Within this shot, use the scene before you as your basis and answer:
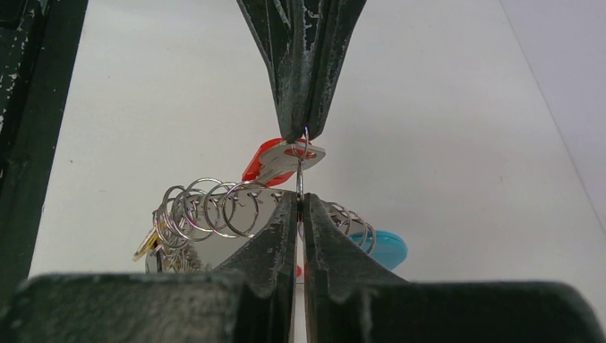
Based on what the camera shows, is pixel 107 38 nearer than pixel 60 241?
No

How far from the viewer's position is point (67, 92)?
0.352 metres

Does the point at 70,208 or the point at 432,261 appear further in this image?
the point at 432,261

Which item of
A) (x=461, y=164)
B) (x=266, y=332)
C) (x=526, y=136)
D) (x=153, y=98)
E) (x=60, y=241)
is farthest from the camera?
(x=526, y=136)

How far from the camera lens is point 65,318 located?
3.2 cm

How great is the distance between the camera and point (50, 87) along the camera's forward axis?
0.349 meters

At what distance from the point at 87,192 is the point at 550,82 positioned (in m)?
0.702

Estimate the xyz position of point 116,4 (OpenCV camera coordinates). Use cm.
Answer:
(-20.1, -18.1, 40.7)

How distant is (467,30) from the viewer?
2.145ft

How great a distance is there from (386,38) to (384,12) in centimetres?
5.7

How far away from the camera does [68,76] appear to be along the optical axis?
1.175ft

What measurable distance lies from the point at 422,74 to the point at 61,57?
17.71 inches

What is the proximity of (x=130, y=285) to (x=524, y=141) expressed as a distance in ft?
2.131

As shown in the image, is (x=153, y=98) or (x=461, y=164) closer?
(x=153, y=98)

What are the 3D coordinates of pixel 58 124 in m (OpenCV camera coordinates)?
(-0.216, -0.041, 0.338)

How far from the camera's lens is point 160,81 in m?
0.388

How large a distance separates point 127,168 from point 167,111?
0.072 meters

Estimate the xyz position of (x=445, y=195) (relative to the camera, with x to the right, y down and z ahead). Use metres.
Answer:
(0.174, 0.029, 0.470)

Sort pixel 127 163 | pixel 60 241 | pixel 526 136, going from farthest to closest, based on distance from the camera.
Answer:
pixel 526 136
pixel 127 163
pixel 60 241

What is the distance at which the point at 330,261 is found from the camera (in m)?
0.087

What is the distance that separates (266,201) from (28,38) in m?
0.337

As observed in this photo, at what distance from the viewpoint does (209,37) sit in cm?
43.5

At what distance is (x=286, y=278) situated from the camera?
0.251ft
